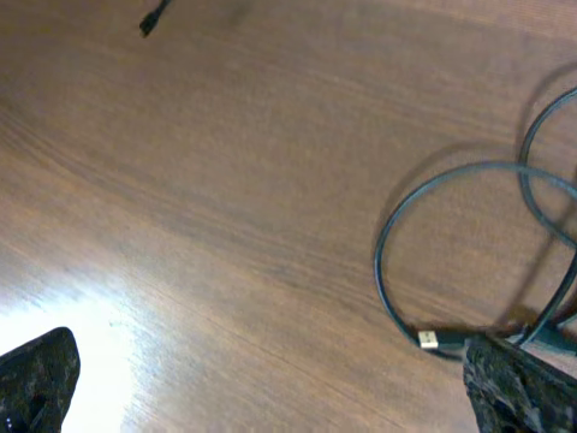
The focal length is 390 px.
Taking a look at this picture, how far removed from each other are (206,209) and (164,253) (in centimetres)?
6.1

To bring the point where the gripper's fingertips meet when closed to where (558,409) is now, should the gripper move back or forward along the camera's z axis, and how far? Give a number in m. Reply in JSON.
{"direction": "back", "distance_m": 0.027}

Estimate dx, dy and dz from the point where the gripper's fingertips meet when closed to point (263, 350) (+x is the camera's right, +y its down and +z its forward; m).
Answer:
(-0.017, 0.084, 0.249)

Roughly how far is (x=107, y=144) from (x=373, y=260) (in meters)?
0.305

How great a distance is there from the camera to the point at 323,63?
1.215 feet

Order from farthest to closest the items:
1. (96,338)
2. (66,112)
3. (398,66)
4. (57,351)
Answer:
(66,112), (96,338), (398,66), (57,351)

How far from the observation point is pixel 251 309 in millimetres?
352

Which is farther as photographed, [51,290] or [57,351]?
[51,290]

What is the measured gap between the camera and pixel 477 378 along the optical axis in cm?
9.2

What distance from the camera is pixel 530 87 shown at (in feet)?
1.063

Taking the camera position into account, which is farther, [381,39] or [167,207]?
[167,207]

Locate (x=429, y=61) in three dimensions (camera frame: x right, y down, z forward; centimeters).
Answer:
(12.4, -13.6, 34.7)

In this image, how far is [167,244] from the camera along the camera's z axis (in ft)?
1.252

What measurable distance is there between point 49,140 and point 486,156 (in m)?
0.455

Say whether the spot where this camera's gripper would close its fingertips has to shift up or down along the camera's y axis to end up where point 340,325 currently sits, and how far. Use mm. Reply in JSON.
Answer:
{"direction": "down", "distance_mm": 57}

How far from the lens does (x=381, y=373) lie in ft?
1.045

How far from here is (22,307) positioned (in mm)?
414

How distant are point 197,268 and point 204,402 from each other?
0.121m

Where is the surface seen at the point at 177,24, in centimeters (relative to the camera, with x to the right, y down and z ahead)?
(-12.2, -21.0, 41.9)

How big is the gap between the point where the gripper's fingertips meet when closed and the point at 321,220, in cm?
25.8

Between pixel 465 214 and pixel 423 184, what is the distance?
41 mm

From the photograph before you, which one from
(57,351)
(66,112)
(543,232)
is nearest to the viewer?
(57,351)

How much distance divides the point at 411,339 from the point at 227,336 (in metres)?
0.158

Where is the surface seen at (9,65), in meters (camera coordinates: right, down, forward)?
(-0.354, -0.191, 0.473)

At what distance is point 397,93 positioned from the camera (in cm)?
35.0

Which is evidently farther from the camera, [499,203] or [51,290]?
[51,290]

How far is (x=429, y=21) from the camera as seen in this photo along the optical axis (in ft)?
1.155
